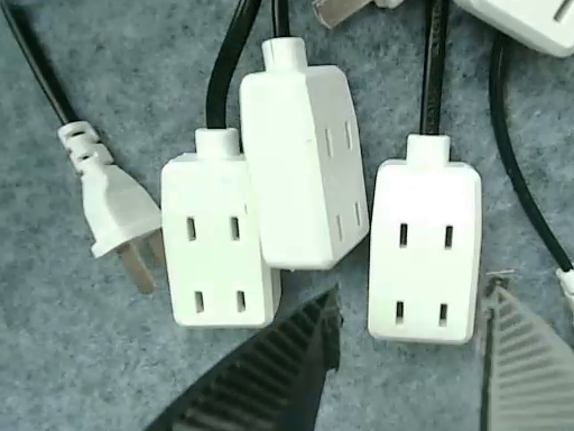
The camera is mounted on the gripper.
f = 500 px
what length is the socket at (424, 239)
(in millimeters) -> 56 mm.
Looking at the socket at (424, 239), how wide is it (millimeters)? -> 29 mm.
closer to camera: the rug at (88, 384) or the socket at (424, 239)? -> The socket.
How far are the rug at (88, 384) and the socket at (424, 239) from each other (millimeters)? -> 136 mm.
